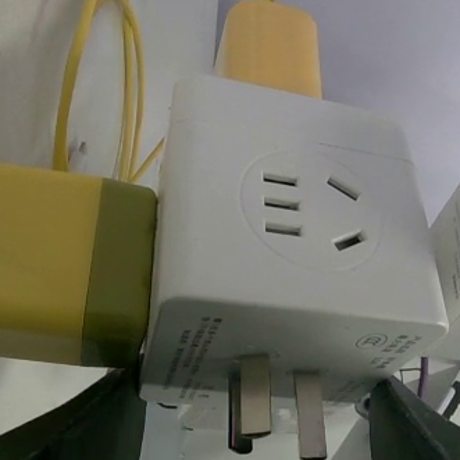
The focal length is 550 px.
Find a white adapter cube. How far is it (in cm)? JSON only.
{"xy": [293, 253], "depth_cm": 10.0}
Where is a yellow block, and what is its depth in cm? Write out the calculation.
Pixel: (270, 38)
Edge pixels: (223, 33), (318, 55)
Apparent span = √((318 - 223)² + (55 - 33)²) = 98 px
Physical span ≈ 2.6 cm
Distance = focal length × physical span / apparent span = 550 × 2.6 / 98 = 14.6 cm
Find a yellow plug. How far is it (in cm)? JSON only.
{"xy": [35, 274], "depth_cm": 10.0}
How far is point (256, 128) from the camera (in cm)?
11.0
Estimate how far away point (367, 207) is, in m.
0.11
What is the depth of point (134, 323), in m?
0.10
